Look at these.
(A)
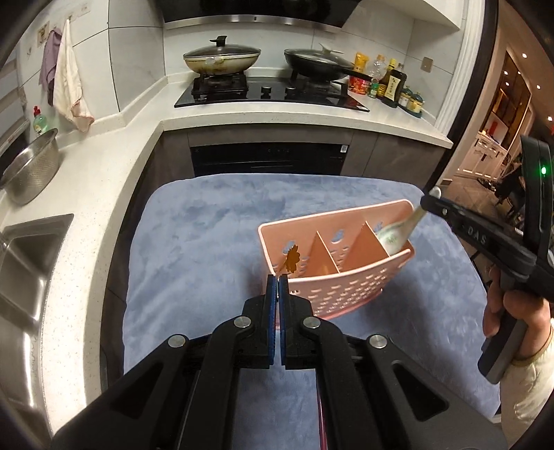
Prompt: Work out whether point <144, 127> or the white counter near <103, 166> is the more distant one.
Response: point <144, 127>

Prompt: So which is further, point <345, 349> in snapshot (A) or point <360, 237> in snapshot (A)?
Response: point <360, 237> in snapshot (A)

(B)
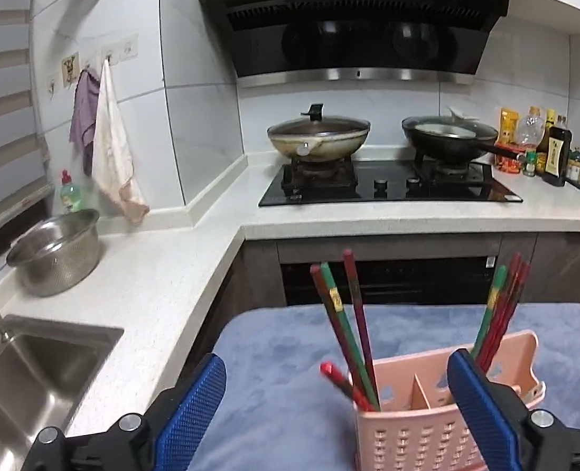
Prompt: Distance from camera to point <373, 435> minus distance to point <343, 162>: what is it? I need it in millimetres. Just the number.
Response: -839

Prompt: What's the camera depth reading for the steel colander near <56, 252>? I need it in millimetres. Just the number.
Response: 567

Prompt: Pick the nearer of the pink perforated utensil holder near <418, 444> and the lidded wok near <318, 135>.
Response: pink perforated utensil holder

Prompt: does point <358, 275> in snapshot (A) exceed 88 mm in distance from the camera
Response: Yes.

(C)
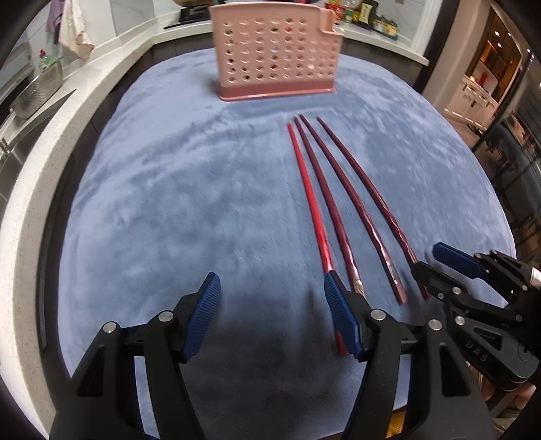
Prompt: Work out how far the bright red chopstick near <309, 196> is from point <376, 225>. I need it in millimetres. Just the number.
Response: 69

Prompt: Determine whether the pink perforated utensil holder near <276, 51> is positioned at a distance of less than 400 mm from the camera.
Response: Yes.

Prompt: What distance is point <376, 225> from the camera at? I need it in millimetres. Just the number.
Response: 177

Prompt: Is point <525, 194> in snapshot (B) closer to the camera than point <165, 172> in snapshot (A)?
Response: No.

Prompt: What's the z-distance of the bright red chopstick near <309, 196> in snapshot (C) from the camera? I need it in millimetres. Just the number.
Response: 185

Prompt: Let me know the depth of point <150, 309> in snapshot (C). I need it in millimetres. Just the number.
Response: 132

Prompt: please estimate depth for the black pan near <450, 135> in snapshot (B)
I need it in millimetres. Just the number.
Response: 828

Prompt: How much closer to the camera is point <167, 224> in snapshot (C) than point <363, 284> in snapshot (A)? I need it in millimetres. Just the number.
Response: 39

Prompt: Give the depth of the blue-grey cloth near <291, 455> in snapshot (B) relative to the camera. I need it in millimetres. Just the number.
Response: 312

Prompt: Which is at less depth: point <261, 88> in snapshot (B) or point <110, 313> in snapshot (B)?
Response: point <110, 313> in snapshot (B)

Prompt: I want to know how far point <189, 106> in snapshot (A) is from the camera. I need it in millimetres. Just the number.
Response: 609

